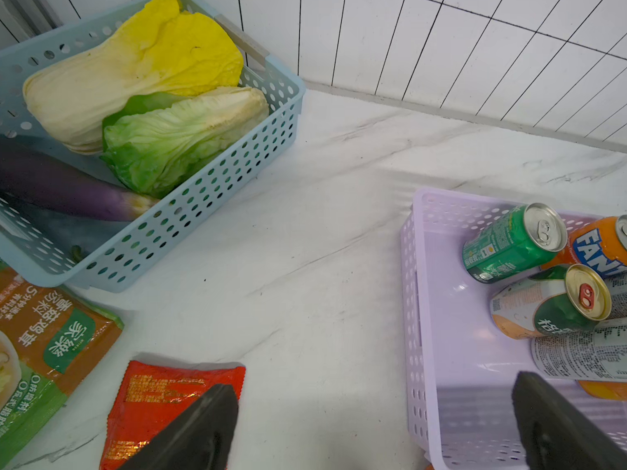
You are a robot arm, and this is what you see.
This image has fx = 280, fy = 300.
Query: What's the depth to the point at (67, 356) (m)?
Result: 0.282 m
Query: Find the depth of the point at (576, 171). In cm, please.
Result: 44.1 cm
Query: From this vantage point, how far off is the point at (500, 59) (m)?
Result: 0.398 m
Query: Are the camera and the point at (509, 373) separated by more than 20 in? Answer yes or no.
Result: No
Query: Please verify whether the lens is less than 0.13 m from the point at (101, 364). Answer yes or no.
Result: No
